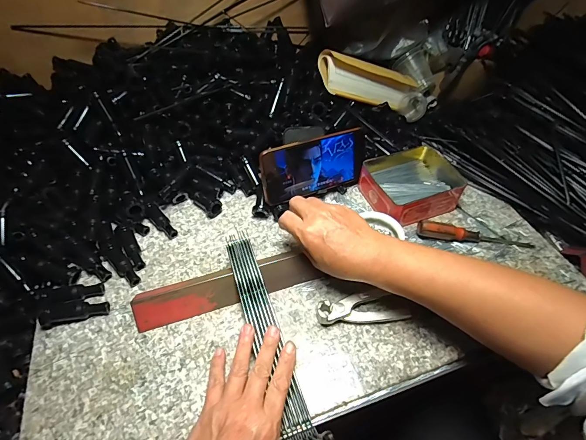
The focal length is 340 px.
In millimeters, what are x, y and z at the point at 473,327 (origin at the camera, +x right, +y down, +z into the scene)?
(165, 98, 308)

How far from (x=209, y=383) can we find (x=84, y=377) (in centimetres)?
13.1

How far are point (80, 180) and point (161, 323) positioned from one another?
0.25 m

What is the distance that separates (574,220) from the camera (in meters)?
0.46

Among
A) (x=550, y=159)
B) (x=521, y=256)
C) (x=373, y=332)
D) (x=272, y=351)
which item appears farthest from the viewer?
(x=550, y=159)

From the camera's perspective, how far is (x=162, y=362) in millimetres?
351

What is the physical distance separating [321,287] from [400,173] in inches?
9.63

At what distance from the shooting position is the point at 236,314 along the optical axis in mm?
388

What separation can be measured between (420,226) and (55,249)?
18.28 inches

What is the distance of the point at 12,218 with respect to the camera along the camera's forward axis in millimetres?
429

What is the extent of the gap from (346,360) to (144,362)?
0.694ft

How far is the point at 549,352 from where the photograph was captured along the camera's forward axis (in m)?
0.27

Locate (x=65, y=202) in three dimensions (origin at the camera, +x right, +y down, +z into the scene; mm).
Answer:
(-309, -24, 457)

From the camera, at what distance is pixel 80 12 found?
53.2 cm

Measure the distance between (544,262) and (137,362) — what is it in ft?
1.66

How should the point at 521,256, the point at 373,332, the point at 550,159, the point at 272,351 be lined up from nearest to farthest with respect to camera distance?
the point at 272,351 < the point at 373,332 < the point at 521,256 < the point at 550,159

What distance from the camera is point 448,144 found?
0.58 meters

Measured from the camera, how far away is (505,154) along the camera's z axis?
0.52 meters

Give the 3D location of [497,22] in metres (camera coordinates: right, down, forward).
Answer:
(0.429, -0.415, 0.708)

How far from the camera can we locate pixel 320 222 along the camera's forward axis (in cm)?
36.3

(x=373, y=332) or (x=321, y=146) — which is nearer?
(x=373, y=332)

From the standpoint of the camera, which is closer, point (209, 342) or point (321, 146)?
point (209, 342)

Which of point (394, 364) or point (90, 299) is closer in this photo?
point (394, 364)
